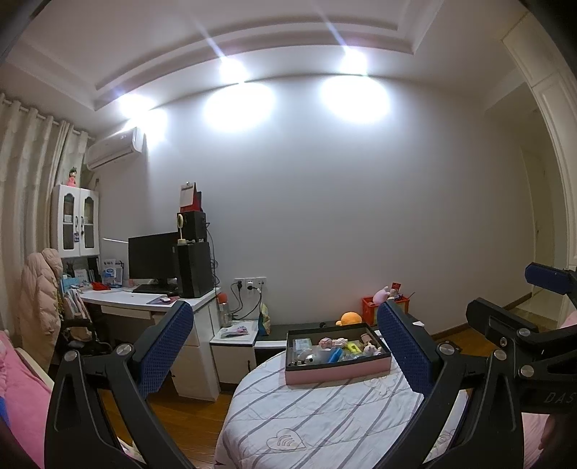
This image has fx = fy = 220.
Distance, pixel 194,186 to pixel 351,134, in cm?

131.9 cm

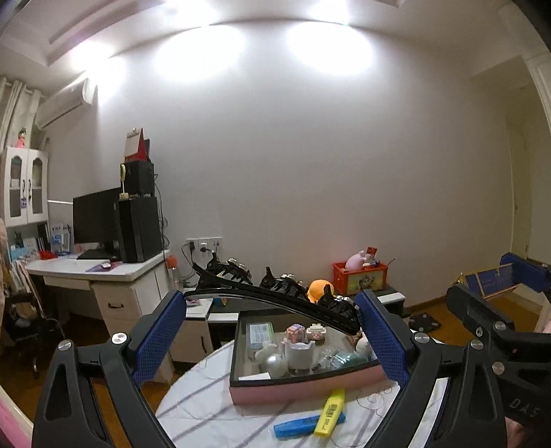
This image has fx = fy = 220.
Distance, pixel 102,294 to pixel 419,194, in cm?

223.8 cm

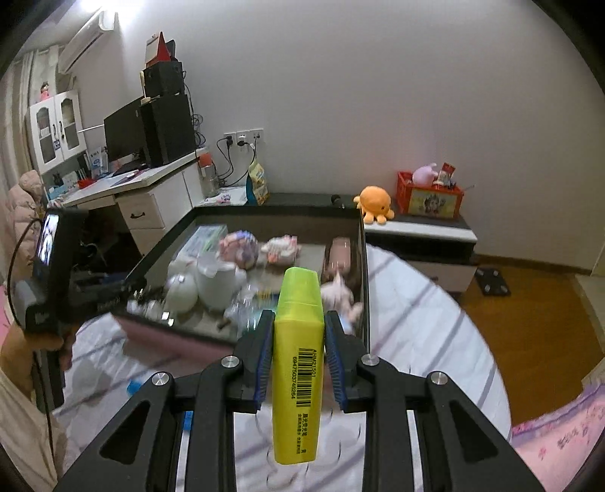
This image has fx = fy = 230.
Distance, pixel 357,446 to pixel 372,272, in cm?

21.2 cm

